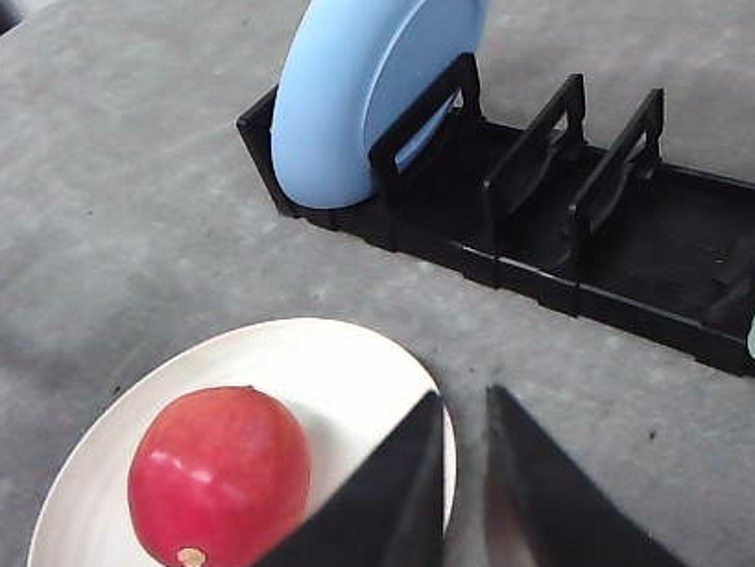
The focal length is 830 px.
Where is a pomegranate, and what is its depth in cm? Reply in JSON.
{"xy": [218, 477], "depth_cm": 34.4}
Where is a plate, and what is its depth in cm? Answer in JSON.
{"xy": [349, 385], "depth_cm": 44.2}
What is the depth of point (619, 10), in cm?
66.3
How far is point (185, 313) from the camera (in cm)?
51.6
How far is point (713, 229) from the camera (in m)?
0.470
